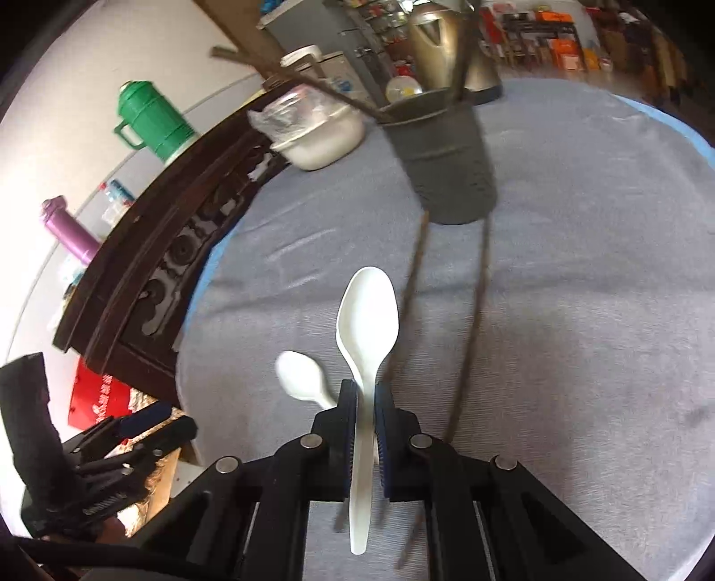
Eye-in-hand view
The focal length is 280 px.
Which is closer to the camera if you compare point [367, 219] and the grey metal utensil holder @ [447, 157]? -> grey metal utensil holder @ [447, 157]
Q: distance between the grey metal utensil holder @ [447, 157] and point [261, 358], in cm? Digits only. -> 22.7
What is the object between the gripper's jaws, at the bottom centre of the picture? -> A white spoon
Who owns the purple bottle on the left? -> Can't tell from the photo
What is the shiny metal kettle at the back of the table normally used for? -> Boiling water
